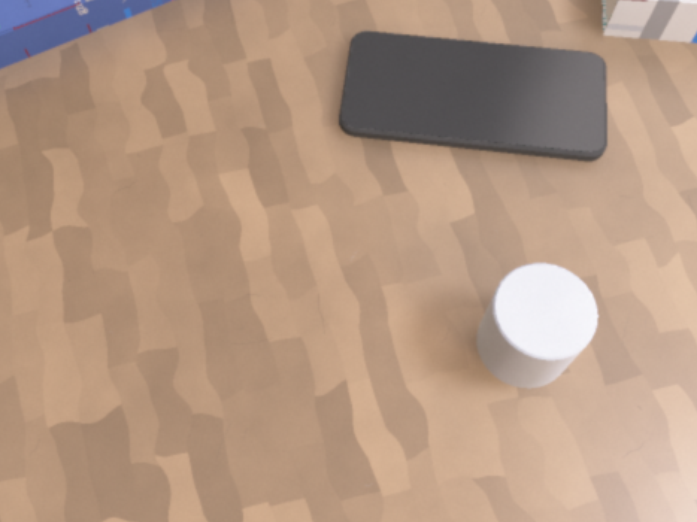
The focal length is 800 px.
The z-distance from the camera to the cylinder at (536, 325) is 13.8 in.
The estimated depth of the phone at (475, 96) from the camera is 17.6 in.
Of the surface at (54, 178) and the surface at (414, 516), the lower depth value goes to the surface at (414, 516).
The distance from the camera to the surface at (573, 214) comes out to 16.8 in.
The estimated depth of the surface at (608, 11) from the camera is 18.7 in.
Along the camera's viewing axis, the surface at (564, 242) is 16.5 in out.
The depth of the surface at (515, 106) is 17.5 in.
